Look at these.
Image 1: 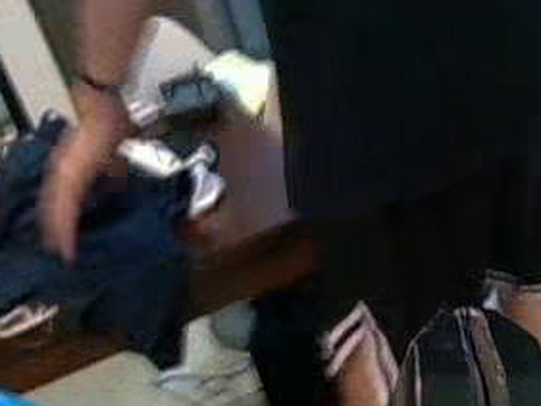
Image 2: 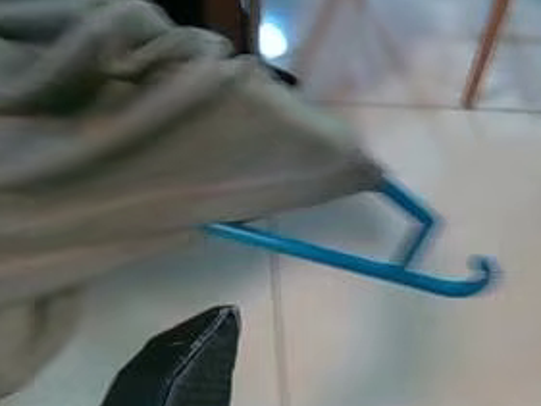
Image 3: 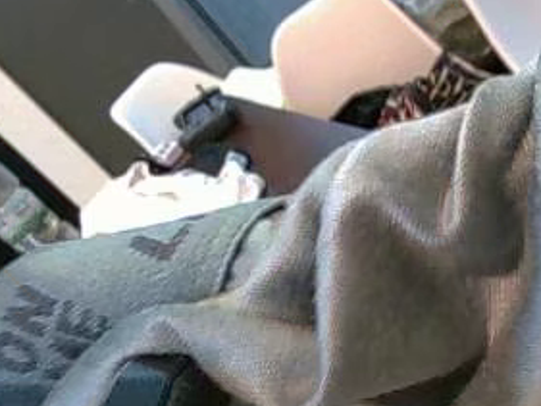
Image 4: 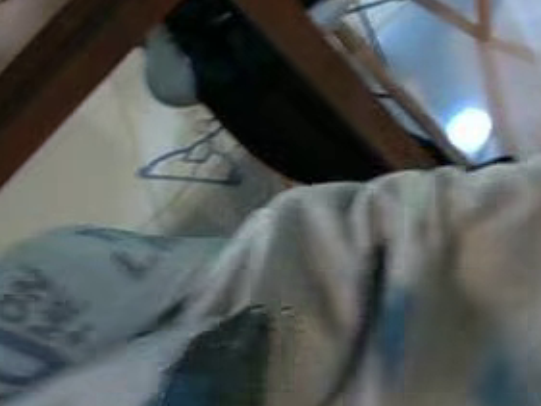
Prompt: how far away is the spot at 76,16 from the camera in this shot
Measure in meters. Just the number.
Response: 0.670

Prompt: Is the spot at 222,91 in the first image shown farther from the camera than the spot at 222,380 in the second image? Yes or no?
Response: yes

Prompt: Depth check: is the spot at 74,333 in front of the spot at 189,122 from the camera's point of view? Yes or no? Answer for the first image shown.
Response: yes

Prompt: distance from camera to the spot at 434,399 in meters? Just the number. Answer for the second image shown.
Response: 0.911

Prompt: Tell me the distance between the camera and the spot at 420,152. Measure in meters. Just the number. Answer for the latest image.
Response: 0.852

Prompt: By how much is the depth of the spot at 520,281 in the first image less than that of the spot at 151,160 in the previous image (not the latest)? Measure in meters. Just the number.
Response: 0.268

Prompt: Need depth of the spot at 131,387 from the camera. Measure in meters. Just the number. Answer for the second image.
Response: 0.087

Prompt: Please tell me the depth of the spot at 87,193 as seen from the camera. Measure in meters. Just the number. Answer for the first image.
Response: 0.748

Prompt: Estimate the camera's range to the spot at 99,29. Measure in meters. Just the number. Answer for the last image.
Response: 0.687

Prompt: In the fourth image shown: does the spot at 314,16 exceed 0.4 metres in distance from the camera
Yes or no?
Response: yes

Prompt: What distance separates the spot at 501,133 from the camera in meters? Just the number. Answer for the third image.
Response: 0.105

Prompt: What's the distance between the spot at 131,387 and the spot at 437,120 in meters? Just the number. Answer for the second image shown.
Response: 1.095

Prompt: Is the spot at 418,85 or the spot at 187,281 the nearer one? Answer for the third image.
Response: spot at 187,281

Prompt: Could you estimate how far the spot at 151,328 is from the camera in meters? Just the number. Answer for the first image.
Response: 0.740

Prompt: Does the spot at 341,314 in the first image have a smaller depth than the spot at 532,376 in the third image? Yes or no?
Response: no

